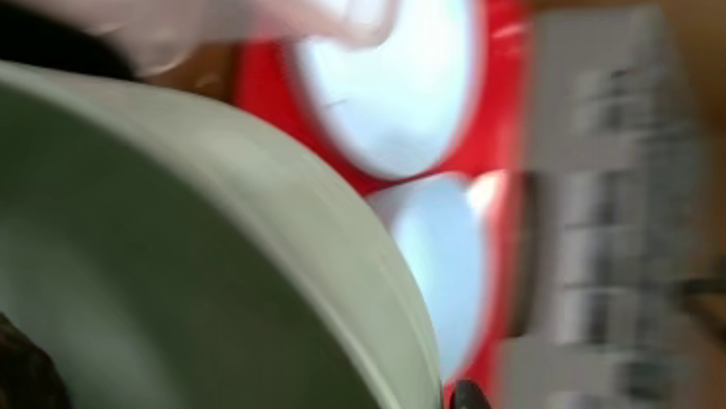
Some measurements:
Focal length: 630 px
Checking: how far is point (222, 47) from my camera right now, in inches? 11.1in.
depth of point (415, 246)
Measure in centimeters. 37.8cm.
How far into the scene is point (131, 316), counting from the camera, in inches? 4.9in.
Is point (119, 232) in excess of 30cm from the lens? Nope.
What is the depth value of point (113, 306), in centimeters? 12.5cm.
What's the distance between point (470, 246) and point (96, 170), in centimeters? 30.0cm.
